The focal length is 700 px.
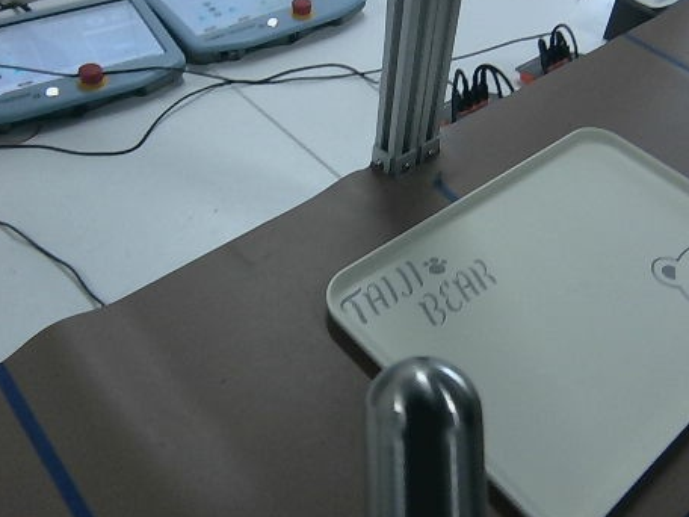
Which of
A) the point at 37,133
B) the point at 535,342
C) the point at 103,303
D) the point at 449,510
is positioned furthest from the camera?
the point at 37,133

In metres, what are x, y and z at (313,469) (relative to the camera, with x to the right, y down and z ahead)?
(-0.021, 0.148, 0.500)

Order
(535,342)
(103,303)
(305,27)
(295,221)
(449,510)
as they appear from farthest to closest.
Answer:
(305,27), (295,221), (103,303), (535,342), (449,510)

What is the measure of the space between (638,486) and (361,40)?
0.727 meters

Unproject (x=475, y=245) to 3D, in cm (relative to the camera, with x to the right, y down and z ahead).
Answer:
(12.5, -1.2, 66.5)

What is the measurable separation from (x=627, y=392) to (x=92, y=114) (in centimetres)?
67.2

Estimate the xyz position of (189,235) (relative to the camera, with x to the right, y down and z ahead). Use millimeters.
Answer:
(-154, -24, 709)

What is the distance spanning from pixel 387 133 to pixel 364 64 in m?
0.342

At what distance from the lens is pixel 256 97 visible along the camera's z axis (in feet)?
2.940

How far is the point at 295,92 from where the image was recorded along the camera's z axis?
0.909 m

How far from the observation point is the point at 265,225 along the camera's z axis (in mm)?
678

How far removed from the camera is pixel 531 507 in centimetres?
48.1

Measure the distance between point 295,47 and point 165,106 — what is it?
0.218 metres

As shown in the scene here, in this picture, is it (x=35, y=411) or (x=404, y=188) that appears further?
(x=404, y=188)

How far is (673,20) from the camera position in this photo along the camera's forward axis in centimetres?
98.0

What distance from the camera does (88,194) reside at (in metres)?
0.761

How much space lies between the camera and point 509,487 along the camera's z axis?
19.33 inches

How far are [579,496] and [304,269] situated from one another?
294mm

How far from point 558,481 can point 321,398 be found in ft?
0.598

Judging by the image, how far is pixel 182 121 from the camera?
85.4 centimetres

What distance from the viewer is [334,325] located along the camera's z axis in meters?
0.587

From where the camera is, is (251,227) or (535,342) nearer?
(535,342)

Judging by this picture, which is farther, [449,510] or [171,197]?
[171,197]
